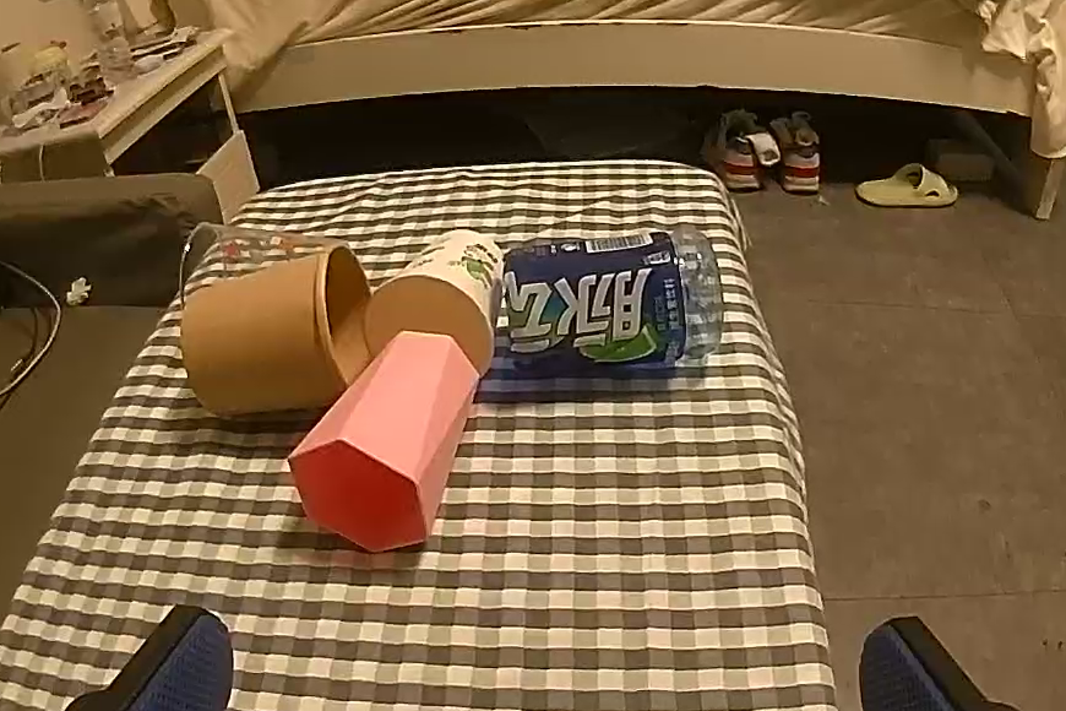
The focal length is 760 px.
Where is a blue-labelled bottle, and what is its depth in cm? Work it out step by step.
Location: (613, 308)
Opposite edges: (497, 320), (721, 302)
Span in the image = sqrt((721 - 497)^2 + (320 - 302)^2) = 225 px
Actual span: about 11.5 cm
Distance = focal length * actual span / span in the image = 760 * 11.5 / 225 = 38.8 cm
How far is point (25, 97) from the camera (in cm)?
99.9
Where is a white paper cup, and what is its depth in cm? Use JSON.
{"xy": [444, 299], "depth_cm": 37.7}
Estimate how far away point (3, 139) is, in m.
1.021
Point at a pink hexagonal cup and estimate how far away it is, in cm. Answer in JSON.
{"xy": [380, 452], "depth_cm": 30.2}
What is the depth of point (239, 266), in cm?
51.9
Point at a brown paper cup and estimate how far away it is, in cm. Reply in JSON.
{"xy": [276, 336], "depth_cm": 35.4}
